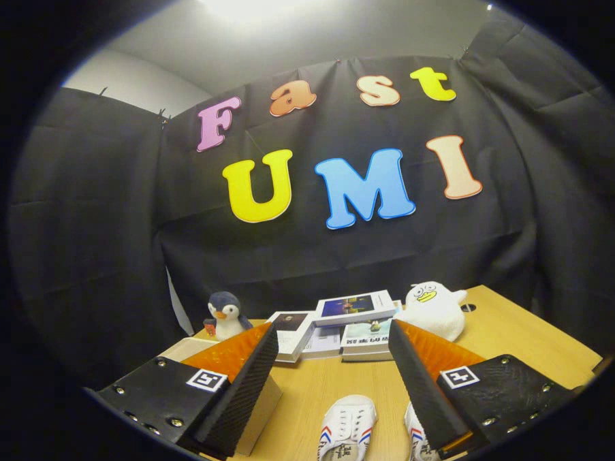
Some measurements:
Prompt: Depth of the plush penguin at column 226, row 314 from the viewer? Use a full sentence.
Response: Relative to the camera, the plush penguin at column 226, row 314 sits at a depth of 60.7 cm.

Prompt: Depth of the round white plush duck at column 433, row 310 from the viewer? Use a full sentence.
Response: Relative to the camera, the round white plush duck at column 433, row 310 sits at a depth of 43.9 cm.

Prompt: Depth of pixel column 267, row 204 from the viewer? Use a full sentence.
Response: Relative to the camera, pixel column 267, row 204 sits at a depth of 95.3 cm.

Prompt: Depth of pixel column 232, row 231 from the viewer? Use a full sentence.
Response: Relative to the camera, pixel column 232, row 231 sits at a depth of 100.2 cm.

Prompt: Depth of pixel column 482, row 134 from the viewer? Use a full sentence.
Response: Relative to the camera, pixel column 482, row 134 sits at a depth of 67.4 cm.

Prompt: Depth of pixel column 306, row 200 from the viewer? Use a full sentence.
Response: Relative to the camera, pixel column 306, row 200 sits at a depth of 91.4 cm.

